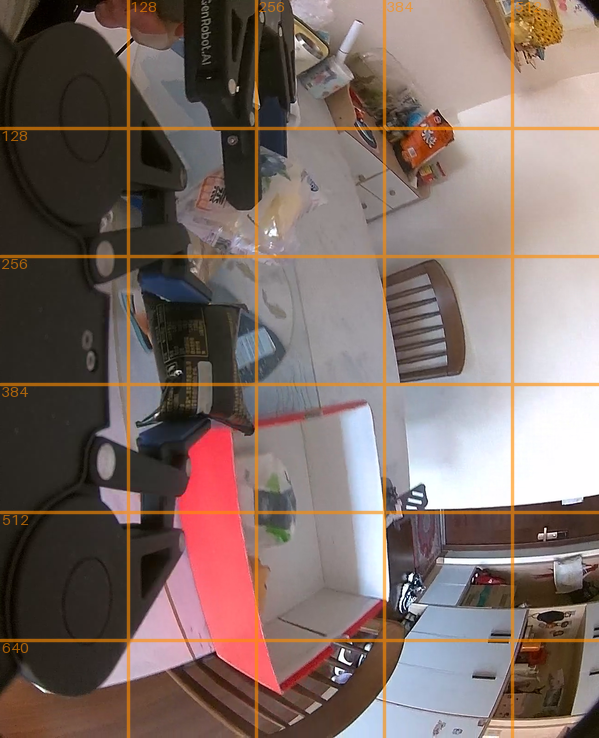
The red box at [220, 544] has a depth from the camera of 25.3cm.
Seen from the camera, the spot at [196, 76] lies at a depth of 9.7cm.
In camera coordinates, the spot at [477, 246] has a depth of 108.9cm.
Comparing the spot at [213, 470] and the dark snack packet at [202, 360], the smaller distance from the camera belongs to the dark snack packet at [202, 360].
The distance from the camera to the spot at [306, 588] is 39.8cm.
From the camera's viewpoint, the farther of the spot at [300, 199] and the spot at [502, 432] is the spot at [502, 432].
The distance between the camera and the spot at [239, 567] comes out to 23.3cm.
